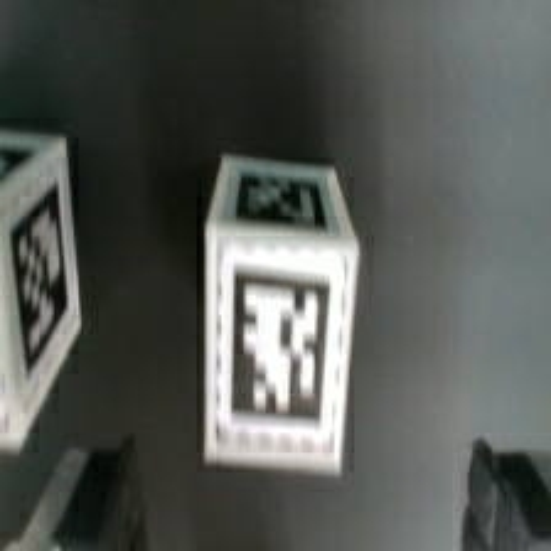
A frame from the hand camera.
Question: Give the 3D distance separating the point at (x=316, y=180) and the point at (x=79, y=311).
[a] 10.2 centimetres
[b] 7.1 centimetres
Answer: b

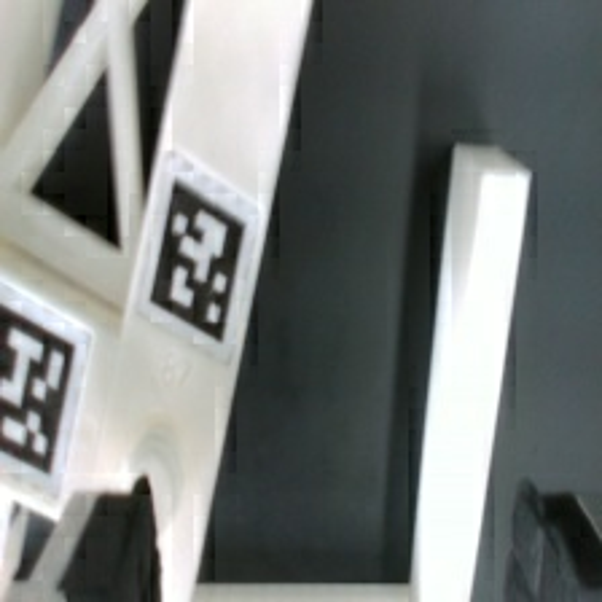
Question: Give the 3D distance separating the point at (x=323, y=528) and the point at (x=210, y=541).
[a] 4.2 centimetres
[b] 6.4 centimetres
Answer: b

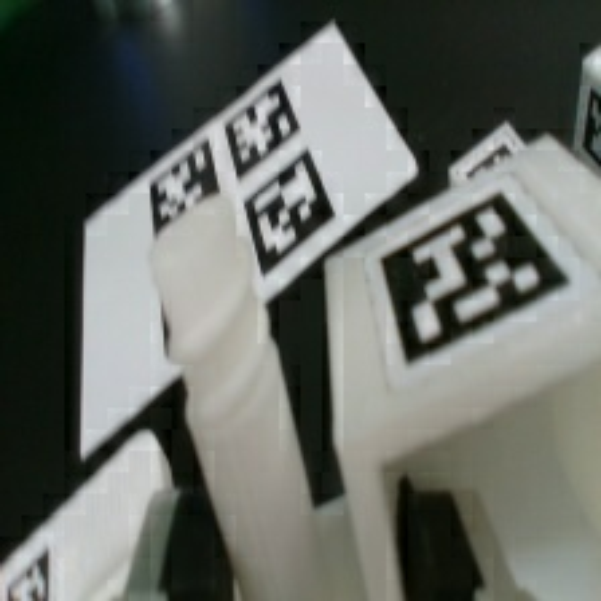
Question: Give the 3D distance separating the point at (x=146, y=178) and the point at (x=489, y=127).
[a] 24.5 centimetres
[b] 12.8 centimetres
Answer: a

